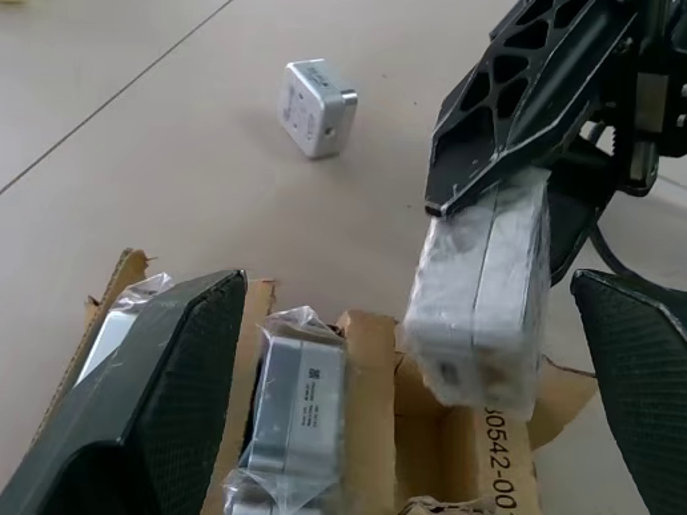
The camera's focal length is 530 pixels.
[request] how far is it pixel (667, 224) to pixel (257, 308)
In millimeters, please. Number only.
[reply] 278
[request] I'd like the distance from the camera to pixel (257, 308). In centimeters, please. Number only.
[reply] 17.2
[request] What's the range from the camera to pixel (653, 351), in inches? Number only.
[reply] 2.9
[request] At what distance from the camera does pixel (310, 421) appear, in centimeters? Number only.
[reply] 14.0
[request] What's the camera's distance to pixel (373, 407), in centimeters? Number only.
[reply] 16.0
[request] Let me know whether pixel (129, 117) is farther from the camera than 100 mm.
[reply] Yes.
